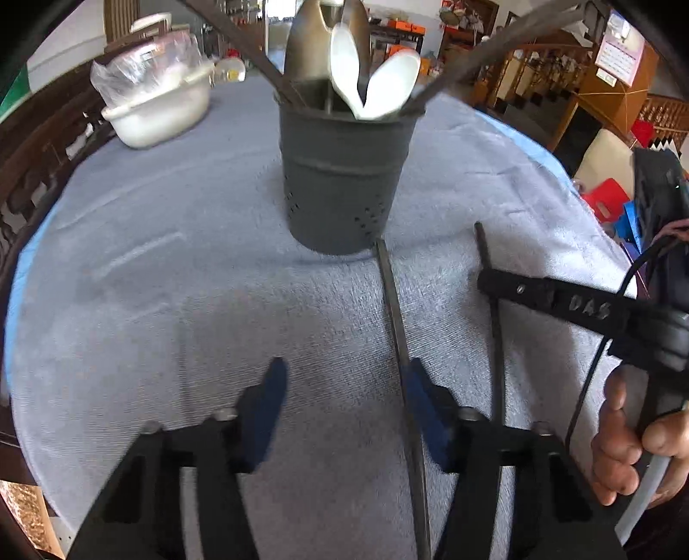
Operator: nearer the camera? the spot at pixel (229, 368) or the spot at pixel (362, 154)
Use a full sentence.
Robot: Between the spot at pixel (229, 368) and the spot at pixel (362, 154), the one that comes first in depth is the spot at pixel (362, 154).
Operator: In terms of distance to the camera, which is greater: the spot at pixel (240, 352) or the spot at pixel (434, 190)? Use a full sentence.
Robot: Of the spot at pixel (240, 352) and the spot at pixel (434, 190), the one sitting further away is the spot at pixel (434, 190).
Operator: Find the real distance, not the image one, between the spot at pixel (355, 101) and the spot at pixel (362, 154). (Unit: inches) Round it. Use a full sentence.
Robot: Measured in 3D, the distance from the spot at pixel (355, 101) to the spot at pixel (362, 154) is 2in.
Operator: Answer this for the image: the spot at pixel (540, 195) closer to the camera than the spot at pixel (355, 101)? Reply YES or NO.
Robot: NO
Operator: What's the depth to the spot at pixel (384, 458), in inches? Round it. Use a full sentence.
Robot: The spot at pixel (384, 458) lies at roughly 5in from the camera.
